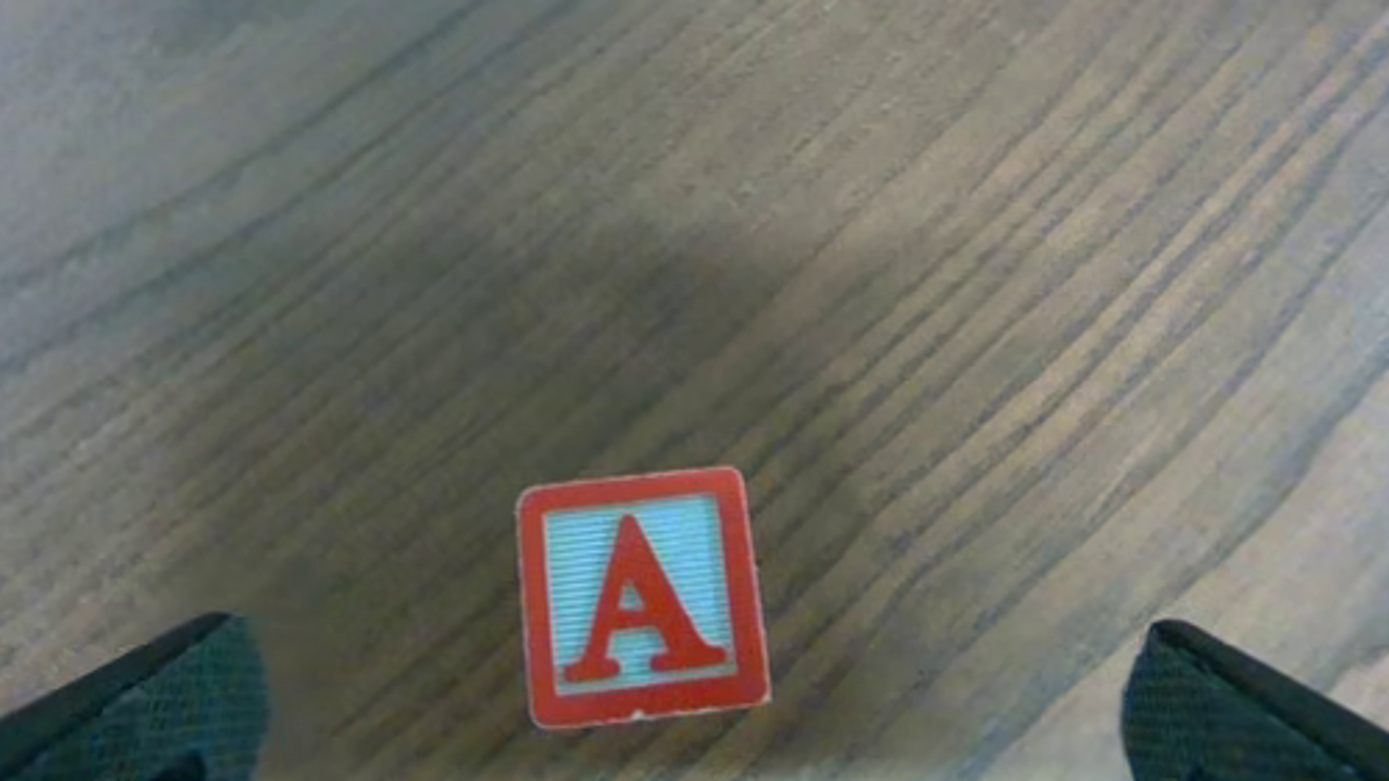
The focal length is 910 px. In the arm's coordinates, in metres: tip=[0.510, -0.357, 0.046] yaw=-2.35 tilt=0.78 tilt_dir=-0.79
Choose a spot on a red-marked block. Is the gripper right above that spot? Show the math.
Red-marked block: pixel (640, 593)
Where the gripper would land: (676, 662)
Gap right in the image: about -0.005 m
Gap up in the image: about 0.009 m
Image right, in the arm's axes = (cos(yaw), sin(yaw)) = (cos(-2.35), sin(-2.35)) = (-0.703, -0.711)
Image up, in the arm's axes = (-sin(yaw), cos(yaw)) = (0.711, -0.703)
Move = gap right * image right + gap up * image up = -0.005 * (-0.703, -0.711) + 0.009 * (0.711, -0.703) = (0.010, -0.003) m
Goal = tip + move = (0.510, -0.357) + (0.010, -0.003) = (0.520, -0.360) m
Distance to move = sqrt(0.010^2 + (-0.003)^2) = 0.010 m
Lined up (within 0.02 m)? 0.010 < 0.02, so yes
